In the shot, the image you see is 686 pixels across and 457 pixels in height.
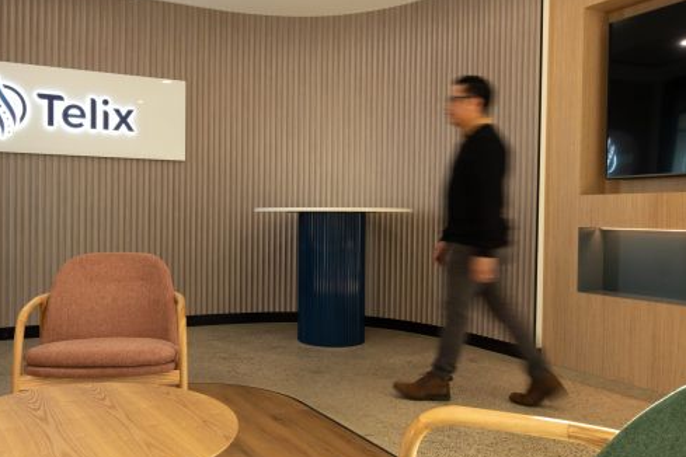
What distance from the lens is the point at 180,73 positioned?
222 inches

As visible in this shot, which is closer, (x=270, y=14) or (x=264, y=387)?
(x=264, y=387)

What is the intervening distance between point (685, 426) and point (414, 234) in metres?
4.44

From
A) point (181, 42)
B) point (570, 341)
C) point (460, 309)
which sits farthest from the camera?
point (181, 42)

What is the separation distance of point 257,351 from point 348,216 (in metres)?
1.26

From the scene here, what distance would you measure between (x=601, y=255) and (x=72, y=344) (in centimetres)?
331

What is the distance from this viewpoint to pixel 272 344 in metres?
5.06

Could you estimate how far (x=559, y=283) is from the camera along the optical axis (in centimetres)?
439

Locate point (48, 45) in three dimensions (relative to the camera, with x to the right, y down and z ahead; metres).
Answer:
(-2.53, -1.57, 5.06)

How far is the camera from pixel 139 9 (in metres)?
5.44

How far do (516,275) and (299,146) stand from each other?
2.47 metres

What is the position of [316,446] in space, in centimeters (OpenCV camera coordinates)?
(-13, 98, 284)

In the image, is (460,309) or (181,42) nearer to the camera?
(460,309)

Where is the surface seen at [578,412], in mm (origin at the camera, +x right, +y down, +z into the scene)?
(1238, 973, 3479)

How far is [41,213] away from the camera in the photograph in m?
5.07

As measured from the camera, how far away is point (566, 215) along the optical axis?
14.2 ft

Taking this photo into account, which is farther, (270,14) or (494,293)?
(270,14)

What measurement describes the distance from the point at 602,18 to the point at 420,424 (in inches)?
148

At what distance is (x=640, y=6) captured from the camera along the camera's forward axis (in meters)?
4.14

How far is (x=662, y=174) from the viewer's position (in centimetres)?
399

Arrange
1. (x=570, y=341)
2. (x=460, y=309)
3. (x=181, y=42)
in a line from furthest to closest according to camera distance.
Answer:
(x=181, y=42), (x=570, y=341), (x=460, y=309)

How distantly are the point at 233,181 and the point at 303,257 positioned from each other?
1.35 metres

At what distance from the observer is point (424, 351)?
195 inches
